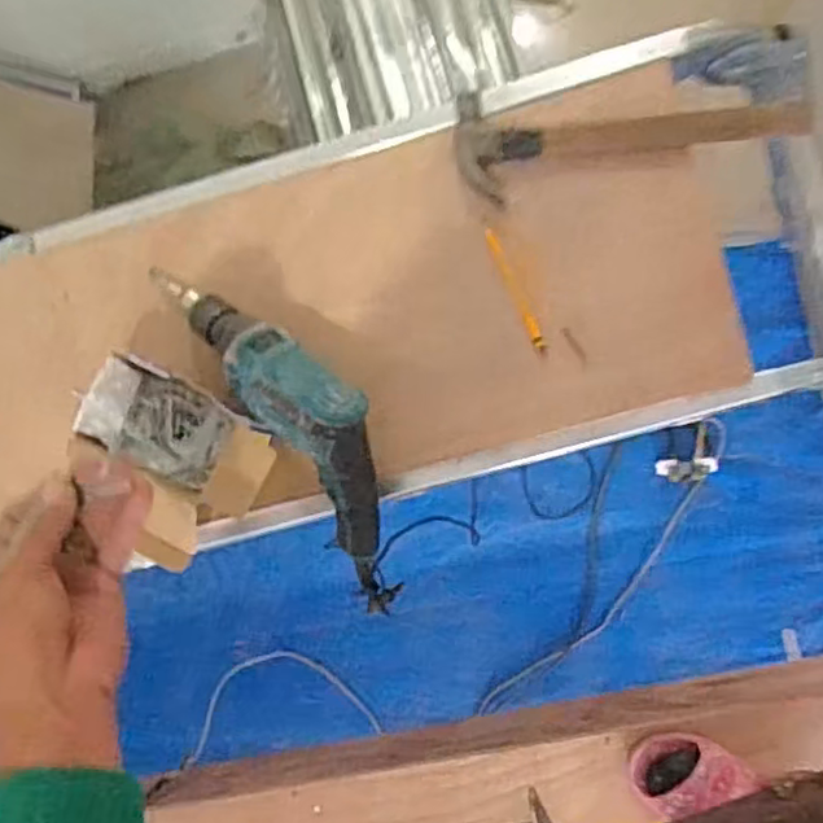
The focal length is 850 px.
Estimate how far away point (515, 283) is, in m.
0.790
